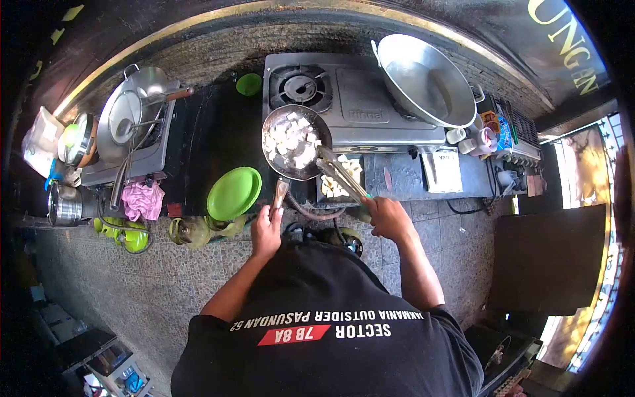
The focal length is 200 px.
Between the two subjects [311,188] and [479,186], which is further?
[479,186]

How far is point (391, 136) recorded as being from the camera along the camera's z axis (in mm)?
691

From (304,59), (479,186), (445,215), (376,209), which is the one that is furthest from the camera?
(445,215)

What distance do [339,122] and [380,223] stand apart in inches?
15.34

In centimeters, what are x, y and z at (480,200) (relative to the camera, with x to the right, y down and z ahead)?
(168.8, 3.9, 163.4)

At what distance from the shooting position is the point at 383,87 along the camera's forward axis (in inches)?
27.32

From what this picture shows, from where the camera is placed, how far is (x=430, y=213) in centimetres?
155.3

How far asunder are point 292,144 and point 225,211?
0.38 metres

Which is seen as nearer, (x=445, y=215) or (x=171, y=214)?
(x=171, y=214)

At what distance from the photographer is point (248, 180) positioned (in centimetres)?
73.7

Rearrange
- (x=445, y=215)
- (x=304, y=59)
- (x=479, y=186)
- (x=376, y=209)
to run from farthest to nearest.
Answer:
(x=445, y=215) > (x=479, y=186) > (x=304, y=59) > (x=376, y=209)

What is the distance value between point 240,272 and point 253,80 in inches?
31.45

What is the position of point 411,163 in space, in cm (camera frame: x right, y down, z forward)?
(42.2, -15.5, 85.3)

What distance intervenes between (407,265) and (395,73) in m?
0.68

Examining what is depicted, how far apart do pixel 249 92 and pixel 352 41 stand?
1.691ft

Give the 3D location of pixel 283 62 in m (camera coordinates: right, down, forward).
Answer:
(-0.138, -0.515, 0.645)

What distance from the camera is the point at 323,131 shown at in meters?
0.60

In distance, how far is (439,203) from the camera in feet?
5.05

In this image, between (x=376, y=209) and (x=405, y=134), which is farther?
(x=405, y=134)

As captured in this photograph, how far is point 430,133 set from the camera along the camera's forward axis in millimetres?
706

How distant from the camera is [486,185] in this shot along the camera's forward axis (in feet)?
3.08

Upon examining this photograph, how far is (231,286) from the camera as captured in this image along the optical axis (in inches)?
15.45

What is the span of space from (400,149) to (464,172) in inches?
20.36
